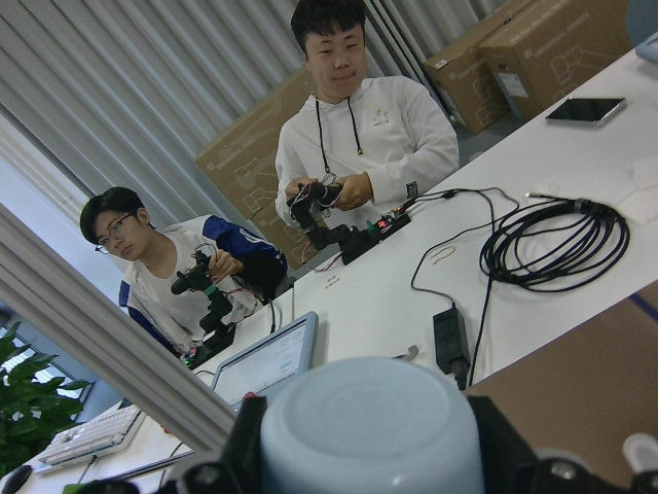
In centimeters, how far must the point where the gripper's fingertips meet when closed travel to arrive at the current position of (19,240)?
41.1

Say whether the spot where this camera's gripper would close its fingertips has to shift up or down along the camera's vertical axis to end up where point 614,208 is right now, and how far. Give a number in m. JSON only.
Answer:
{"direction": "up", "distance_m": 0.119}

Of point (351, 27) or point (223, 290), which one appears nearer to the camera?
point (351, 27)

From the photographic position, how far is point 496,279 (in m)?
0.814

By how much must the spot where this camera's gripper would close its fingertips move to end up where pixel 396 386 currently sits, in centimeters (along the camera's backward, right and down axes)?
(2.7, 0.6, -1.9)

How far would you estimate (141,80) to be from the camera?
311.4 cm

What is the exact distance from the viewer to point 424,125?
1411 millimetres

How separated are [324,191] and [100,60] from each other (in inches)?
99.37

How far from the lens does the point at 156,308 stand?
158.7 centimetres

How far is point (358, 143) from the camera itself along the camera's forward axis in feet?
4.671

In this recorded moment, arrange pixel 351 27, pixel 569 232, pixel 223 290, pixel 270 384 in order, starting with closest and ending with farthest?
pixel 569 232 < pixel 270 384 < pixel 351 27 < pixel 223 290

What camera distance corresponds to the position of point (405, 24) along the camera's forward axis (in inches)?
122.02

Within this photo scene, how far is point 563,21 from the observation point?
2.374m

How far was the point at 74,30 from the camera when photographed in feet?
9.769

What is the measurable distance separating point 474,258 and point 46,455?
1.342m

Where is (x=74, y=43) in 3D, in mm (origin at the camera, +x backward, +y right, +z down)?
(-2988, -1611, -1276)

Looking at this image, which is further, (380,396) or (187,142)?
(187,142)

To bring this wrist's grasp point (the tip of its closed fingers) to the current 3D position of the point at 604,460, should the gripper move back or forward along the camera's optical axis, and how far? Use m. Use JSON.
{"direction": "forward", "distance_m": 0.277}

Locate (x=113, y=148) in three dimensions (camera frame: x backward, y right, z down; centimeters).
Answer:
(-327.6, -149.1, -67.4)

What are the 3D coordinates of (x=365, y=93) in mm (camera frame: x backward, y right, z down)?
(-1440, 103, -463)

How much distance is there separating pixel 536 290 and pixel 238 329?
31.76 inches

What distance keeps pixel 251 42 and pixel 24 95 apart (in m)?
1.527

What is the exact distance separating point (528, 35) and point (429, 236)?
1.844m

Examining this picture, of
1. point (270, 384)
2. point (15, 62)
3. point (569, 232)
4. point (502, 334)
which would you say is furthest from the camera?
point (15, 62)

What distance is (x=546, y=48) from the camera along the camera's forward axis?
7.913 ft

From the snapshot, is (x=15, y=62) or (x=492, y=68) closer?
(x=492, y=68)

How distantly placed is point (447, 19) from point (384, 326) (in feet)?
9.167
